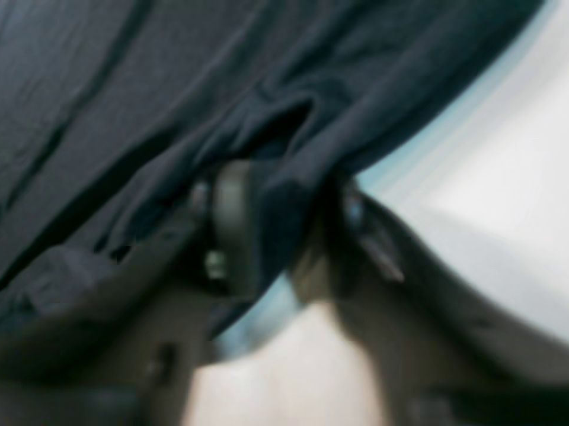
Which is the closer of the two, the spot at pixel column 51, row 52 or the fabric at column 86, row 118?

That's the fabric at column 86, row 118.

how far apart the spot at pixel column 385, row 176 and the fabric at column 86, row 118
I need it in inches.

It's about 8.1 in.

Find the depth of the spot at pixel column 456, row 187. I need it in inches.

Roughly 4.1 in.

